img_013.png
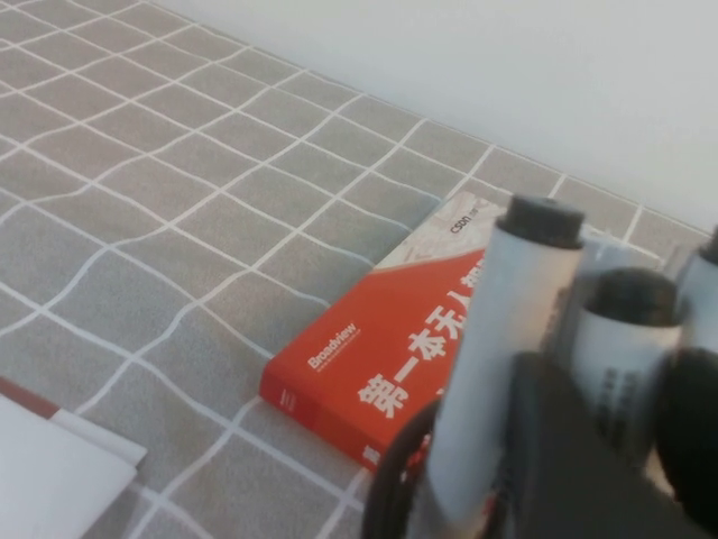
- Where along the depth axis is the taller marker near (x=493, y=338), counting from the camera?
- Approximately 108 millimeters.
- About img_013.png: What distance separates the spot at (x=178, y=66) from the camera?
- Approximately 446 millimeters.
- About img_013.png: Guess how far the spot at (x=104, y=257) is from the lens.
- Approximately 293 millimeters.
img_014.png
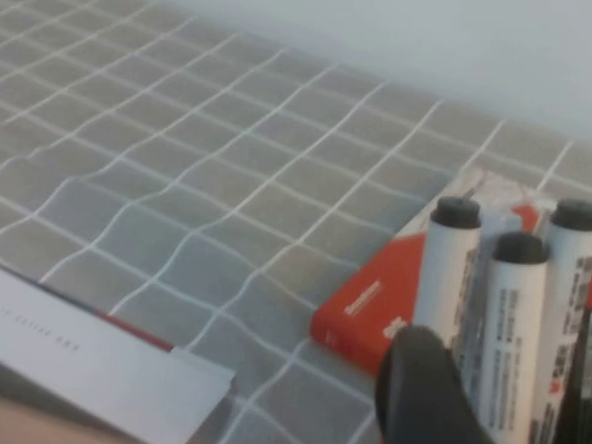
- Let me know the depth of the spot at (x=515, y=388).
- Approximately 230 millimeters.
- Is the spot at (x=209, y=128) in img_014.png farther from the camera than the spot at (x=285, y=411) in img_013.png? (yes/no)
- Yes.
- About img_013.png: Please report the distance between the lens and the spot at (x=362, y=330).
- Approximately 267 millimeters.
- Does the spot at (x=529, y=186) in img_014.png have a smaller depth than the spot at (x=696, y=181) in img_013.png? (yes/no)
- No.
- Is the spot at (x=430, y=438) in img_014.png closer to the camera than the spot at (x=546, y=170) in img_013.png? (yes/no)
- Yes.
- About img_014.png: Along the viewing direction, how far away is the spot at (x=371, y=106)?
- Approximately 554 millimeters.
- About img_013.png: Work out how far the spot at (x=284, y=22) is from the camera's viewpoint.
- Approximately 484 millimeters.
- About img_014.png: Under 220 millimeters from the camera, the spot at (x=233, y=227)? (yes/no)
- No.
